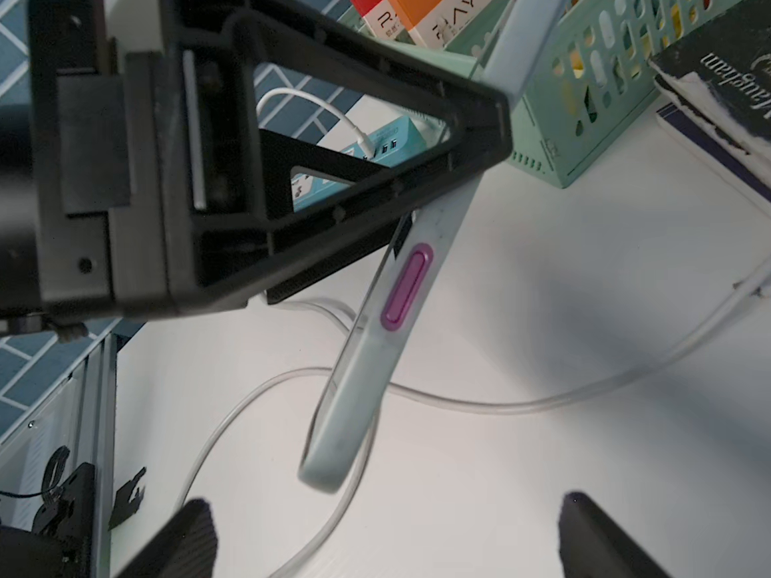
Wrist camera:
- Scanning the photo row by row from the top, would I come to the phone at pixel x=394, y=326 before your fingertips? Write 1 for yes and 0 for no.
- 1
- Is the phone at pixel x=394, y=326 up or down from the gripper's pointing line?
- up
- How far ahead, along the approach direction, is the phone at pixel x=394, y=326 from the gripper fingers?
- 35mm
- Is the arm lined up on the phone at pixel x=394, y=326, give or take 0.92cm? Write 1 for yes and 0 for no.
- 0
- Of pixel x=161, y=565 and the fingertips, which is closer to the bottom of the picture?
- pixel x=161, y=565
